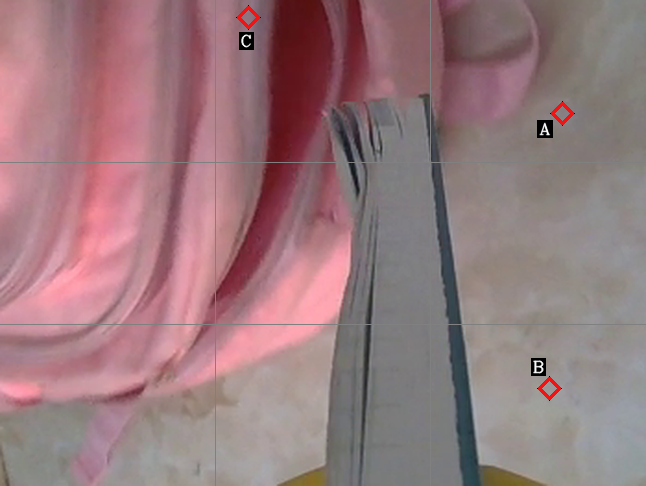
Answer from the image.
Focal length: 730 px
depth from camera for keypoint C 27.4 centimetres
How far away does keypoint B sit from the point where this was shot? 28.1 centimetres
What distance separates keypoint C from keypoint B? 18.4 centimetres
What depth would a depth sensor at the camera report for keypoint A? 27.7 centimetres
